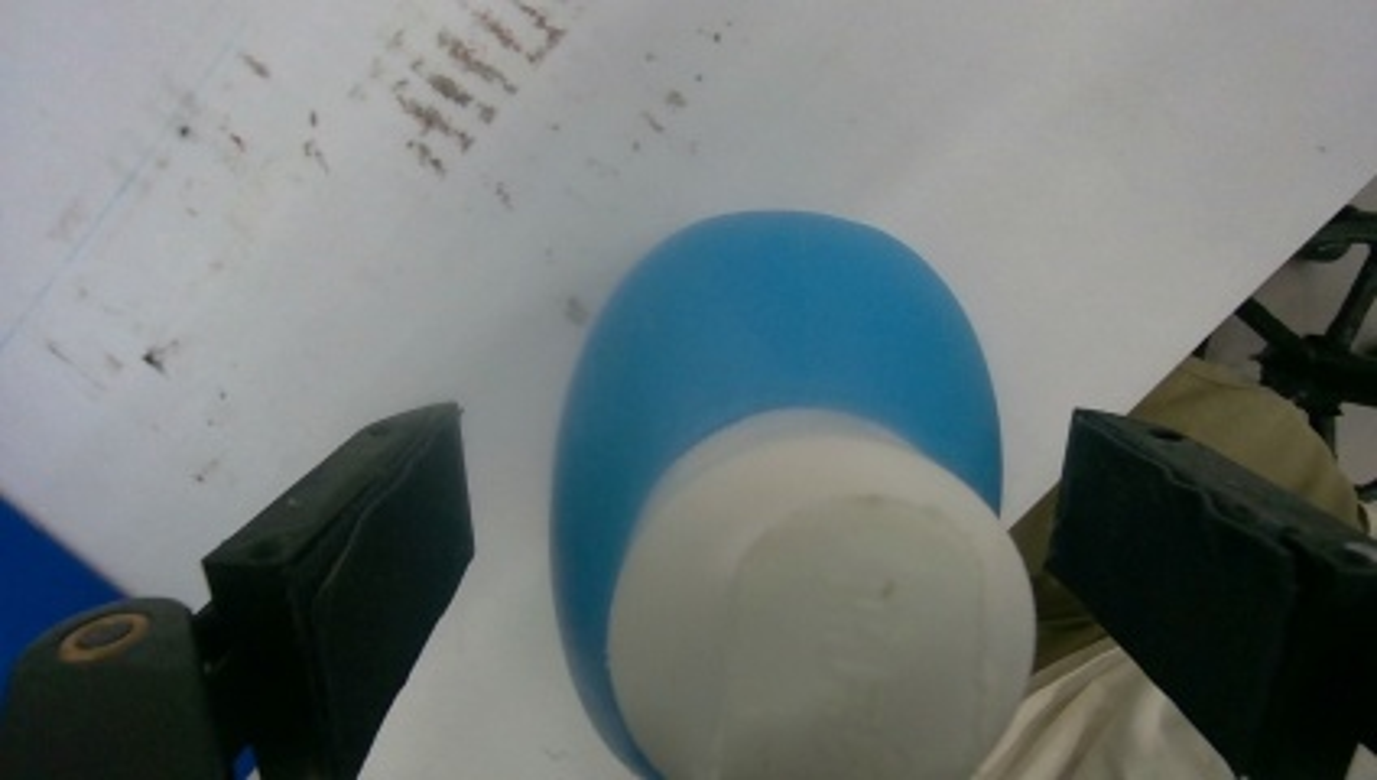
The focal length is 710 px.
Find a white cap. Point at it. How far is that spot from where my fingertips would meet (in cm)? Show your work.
Where the fingertips would meet: pixel (749, 437), depth ≈ 11.4 cm
White cap: pixel (820, 641), depth ≈ 4.6 cm
Forward = object depth - fingertip depth = 4.6 - 11.4 = -6.8 cm
Right of the fingertips ≈ -0.1 cm
Down from the fingertips ≈ 0.9 cm
Straight-line distance = sqrt(forward^2 + right^2 + down^2) = sqrt((-6.8)^2 + (-0.1)^2 + 0.9^2) = 6.9 cm
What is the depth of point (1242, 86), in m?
0.225
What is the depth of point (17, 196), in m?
0.227
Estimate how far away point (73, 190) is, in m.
0.227
